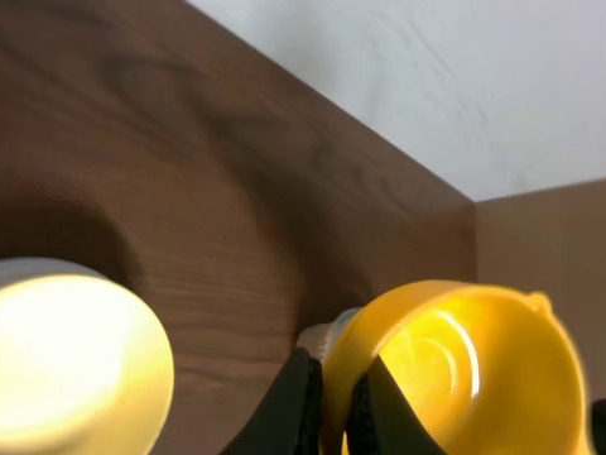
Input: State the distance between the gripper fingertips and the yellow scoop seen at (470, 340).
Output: Around 5.7 cm to the yellow scoop seen at (470, 340).
